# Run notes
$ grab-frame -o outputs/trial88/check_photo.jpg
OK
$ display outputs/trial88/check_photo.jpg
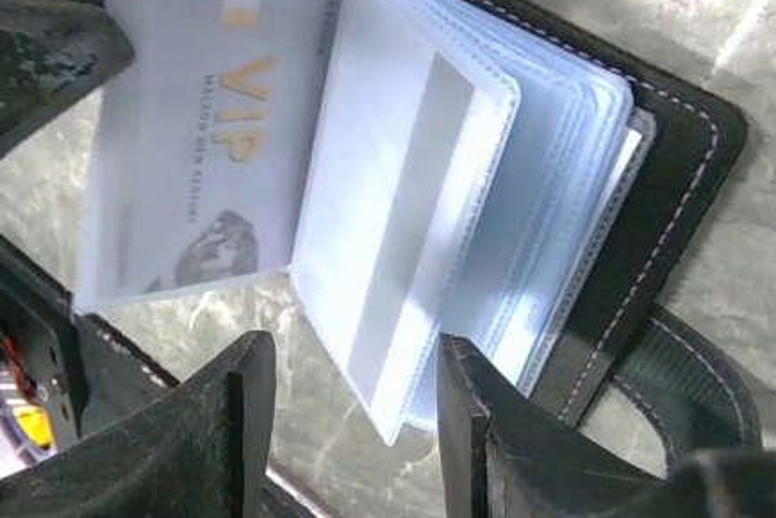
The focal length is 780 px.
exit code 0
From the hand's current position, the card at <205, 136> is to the left.
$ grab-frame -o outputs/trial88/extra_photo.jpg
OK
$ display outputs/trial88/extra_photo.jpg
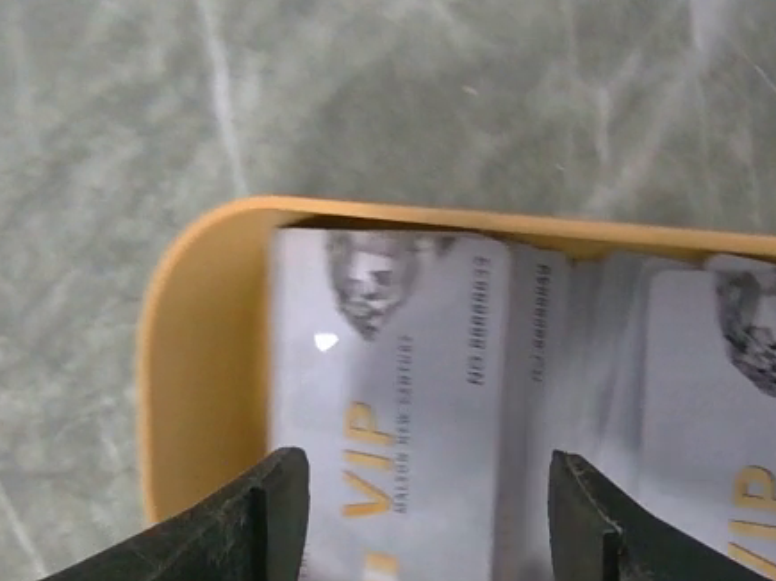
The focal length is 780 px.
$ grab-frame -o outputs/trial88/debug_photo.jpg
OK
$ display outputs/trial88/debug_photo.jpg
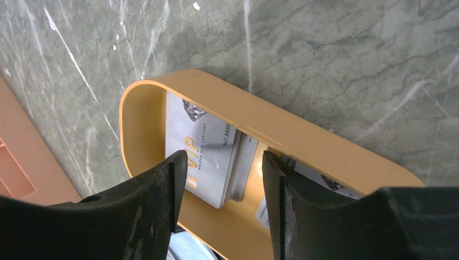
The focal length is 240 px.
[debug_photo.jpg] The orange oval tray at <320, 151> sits 2.5 in from the gripper's fingertips.
